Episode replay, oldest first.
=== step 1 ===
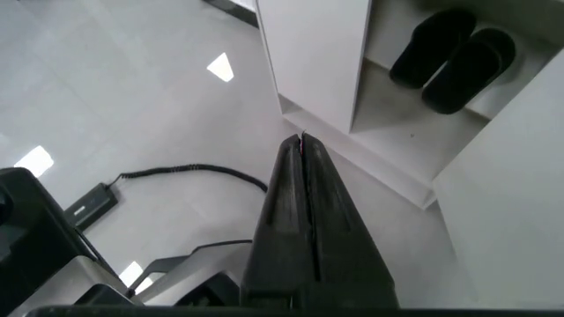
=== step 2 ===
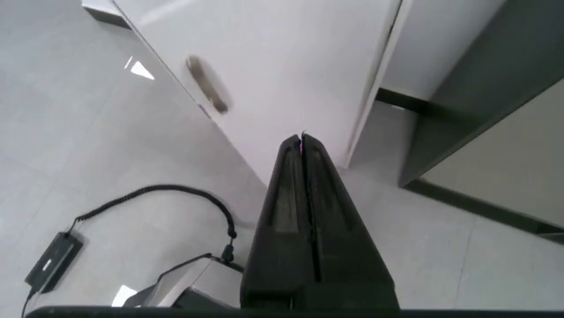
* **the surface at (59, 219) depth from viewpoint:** 111.4 centimeters
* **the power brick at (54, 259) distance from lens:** 103.7 centimeters
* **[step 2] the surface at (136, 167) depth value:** 113.1 centimeters
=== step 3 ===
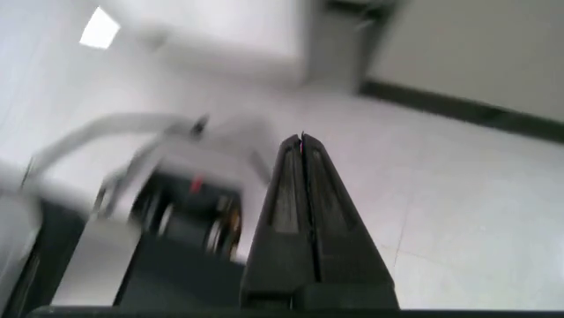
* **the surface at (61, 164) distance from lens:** 100.2 centimeters
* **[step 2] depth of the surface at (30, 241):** 110.6 centimeters
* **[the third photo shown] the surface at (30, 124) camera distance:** 101.4 centimeters
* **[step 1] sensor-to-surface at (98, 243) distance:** 98.2 centimeters
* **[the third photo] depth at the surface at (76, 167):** 100.0 centimeters
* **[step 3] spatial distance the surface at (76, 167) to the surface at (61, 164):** 5.3 centimeters
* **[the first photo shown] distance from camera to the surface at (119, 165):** 109.4 centimeters
